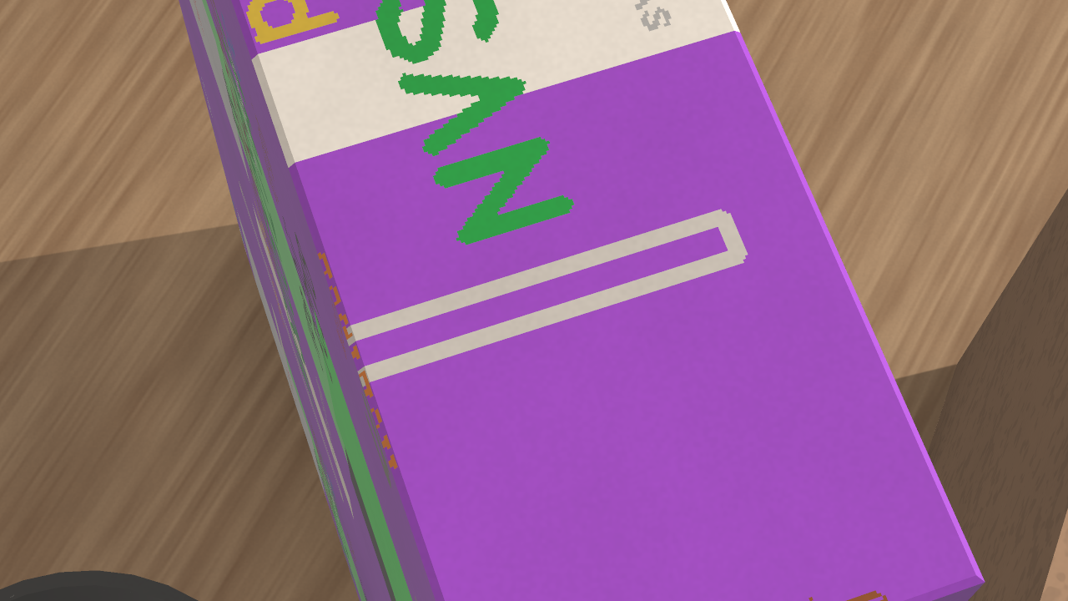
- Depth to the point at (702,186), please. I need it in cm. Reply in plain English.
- That's 21.3cm.
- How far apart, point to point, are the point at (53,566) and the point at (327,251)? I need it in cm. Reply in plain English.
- Somewhere around 32.3cm.
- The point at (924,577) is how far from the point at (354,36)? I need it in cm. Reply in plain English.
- It comes to 8.4cm.
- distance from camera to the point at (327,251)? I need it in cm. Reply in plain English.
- It's about 20.9cm away.
